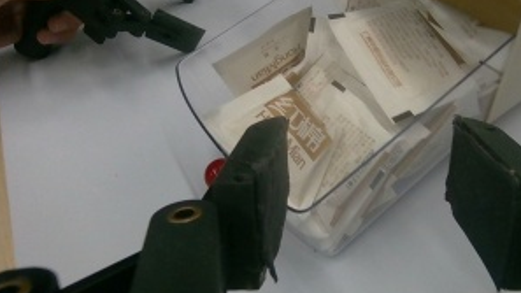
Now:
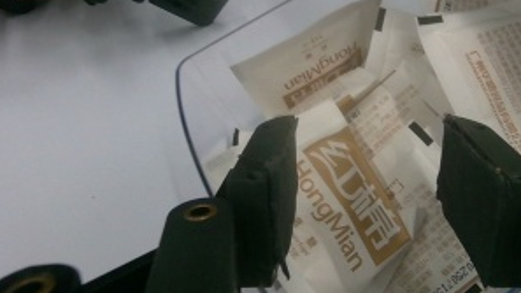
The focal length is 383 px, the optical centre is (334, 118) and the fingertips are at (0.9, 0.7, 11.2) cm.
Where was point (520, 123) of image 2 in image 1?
[396, 70]
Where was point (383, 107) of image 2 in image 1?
[316, 78]
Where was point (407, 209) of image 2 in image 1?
[331, 129]
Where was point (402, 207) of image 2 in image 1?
[328, 129]
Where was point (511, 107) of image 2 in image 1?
[390, 61]
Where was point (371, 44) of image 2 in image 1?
[307, 41]
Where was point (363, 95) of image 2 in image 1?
[304, 72]
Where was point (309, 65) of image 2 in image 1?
[268, 62]
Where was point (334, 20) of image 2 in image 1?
[280, 28]
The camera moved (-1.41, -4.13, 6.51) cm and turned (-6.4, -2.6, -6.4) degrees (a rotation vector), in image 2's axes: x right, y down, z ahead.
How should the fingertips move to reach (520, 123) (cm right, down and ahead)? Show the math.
Same point in image 1: (396, 70)
Lens distortion: small
With the camera's turn undone = (396, 70) rotated by (6.4, 2.6, 6.4) degrees = (423, 34)
Shift in x = 423 - 520 = -97 px
Pixels from centre = 423 - 334 = 89 px
Depth = (focal length * move right - pixels from centre * move ahead) / shift = (383 * (-1.41) - 89 * 6.51) / (-97) = (-540.03 - 579.39) / (-97) = -1119.42 / (-97) = 11.5 cm
Right of the camera = (x - centre x) * depth / focal length = (520 - 334) * 11.5 / 383 = 5.6 cm
Down from the camera = (y - centre y) * depth / focal length = (123 - 118) * 11.5 / 383 = 0.2 cm
Offset = (right, down, depth) - fingertips = (5.6, 0.2, 11.5) - (0.9, 0.7, 11.2) = (4.7, -0.5, 0.3) cm
Between the fingers? maybe
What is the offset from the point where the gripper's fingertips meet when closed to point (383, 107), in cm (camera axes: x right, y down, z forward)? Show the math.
Same point in image 1: (316, 78)
Lens distortion: small
With the camera's turn undone = (316, 78) rotated by (6.4, 2.6, 6.4) degrees = (340, 33)
Shift in y = 33 - 107 = -74 px
Pixels from centre = 33 - 118 = -85 px
Depth = (focal length * move down - pixels from centre * move ahead) / shift = (383 * (-4.13) - (-85) * 6.51) / (-74) = (-1581.79 - (-553.35)) / (-74) = -1028.44 / (-74) = 13.9 cm
Right of the camera = (x - centre x) * depth / focal length = (383 - 334) * 13.9 / 383 = 1.8 cm
Down from the camera = (y - centre y) * depth / focal length = (107 - 118) * 13.9 / 383 = -0.4 cm
Offset = (right, down, depth) - fingertips = (1.8, -0.4, 13.9) - (0.9, 0.7, 11.2) = (0.9, -1.1, 2.7) cm
Between the fingers? no
